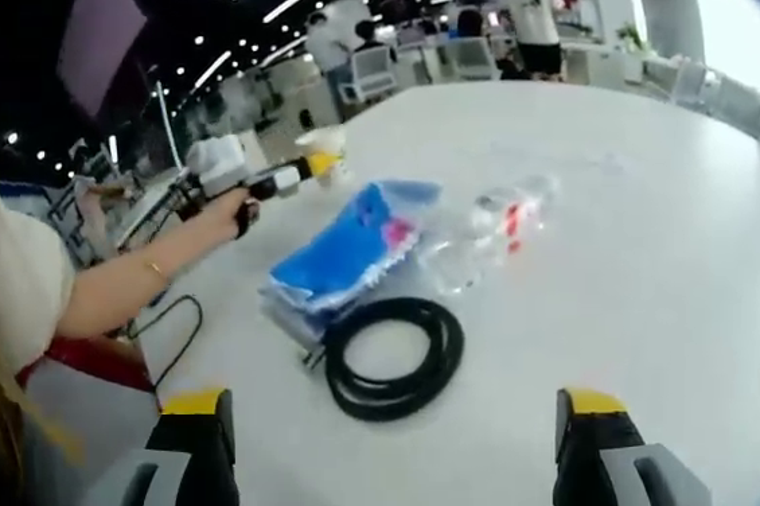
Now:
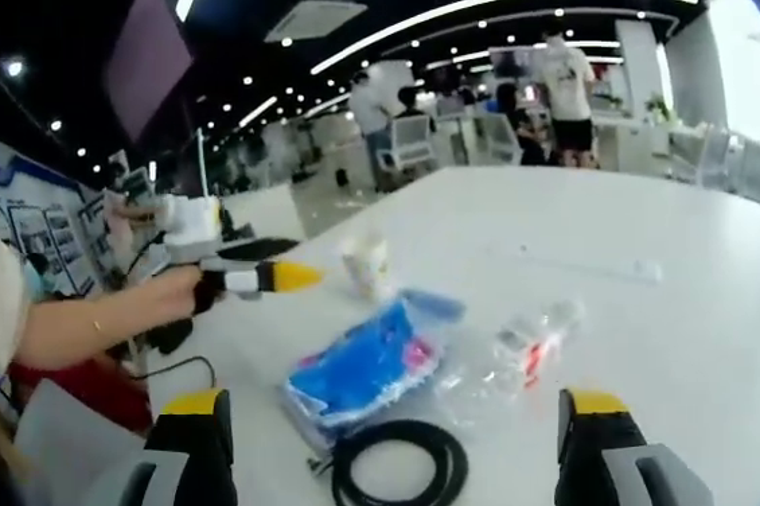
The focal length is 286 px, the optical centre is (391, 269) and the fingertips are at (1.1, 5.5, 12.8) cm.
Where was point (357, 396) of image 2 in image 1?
[341, 279]
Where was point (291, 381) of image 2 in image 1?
[273, 274]
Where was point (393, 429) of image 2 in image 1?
[382, 310]
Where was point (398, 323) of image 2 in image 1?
[375, 204]
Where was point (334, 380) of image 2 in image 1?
[317, 267]
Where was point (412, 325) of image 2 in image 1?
[389, 207]
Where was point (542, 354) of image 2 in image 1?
[521, 217]
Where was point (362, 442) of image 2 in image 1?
[352, 327]
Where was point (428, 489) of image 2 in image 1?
[425, 362]
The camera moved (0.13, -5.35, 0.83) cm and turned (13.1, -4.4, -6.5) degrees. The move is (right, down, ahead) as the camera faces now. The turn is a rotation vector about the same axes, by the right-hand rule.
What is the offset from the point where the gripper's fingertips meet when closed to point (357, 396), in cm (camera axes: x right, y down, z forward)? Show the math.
Match in image 1: (341, 279)
Lens distortion: too large to triangulate
Depth ≈ 23.8 cm
Right of the camera ≈ -3.1 cm
Down from the camera ≈ 11.4 cm
Offset = (right, down, depth) − fingertips = (-3.1, 11.4, 23.8) − (1.1, 5.5, 12.8) = (-4.2, 5.9, 11.0) cm
Would closing now pinch that exact spot? no
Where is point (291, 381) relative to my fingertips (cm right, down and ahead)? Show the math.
Match in image 1: (273, 274)
Lens distortion: too large to triangulate
Depth ≈ 23.6 cm
Right of the camera ≈ -9.2 cm
Down from the camera ≈ 10.3 cm
Offset = (right, down, depth) − fingertips = (-9.2, 10.3, 23.6) − (1.1, 5.5, 12.8) = (-10.3, 4.8, 10.8) cm
Would closing now pinch that exact spot? no
